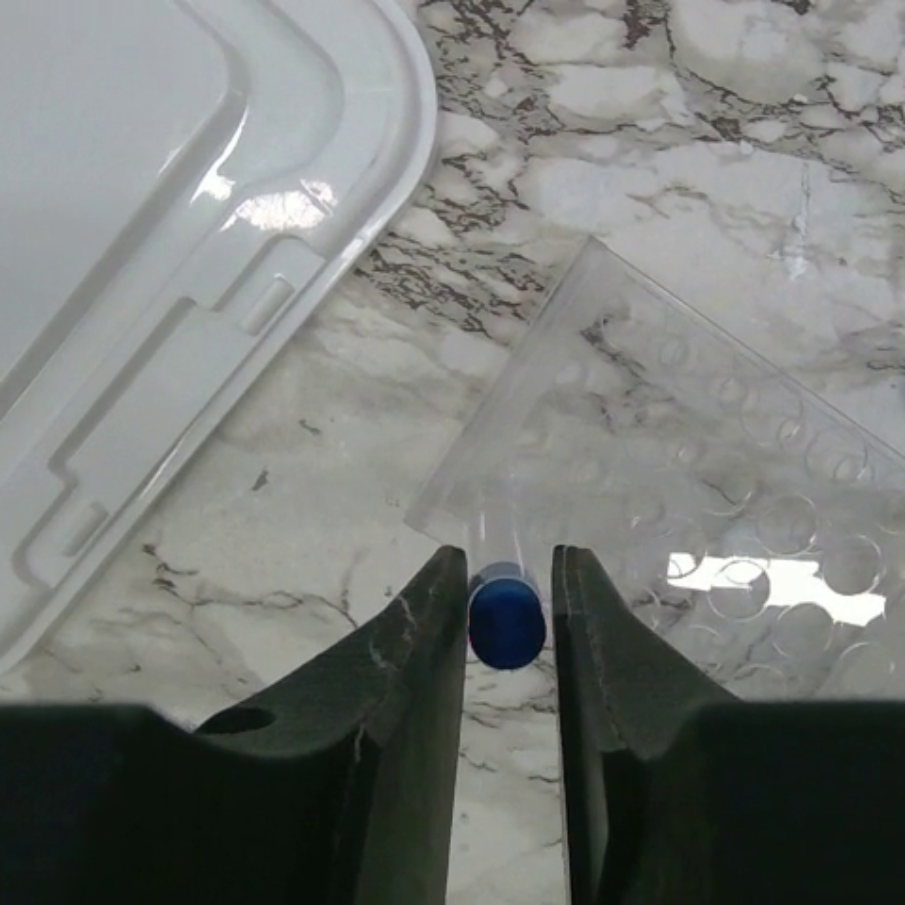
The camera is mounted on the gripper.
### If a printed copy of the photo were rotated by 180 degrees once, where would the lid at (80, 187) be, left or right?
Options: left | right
right

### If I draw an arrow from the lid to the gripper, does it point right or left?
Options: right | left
right

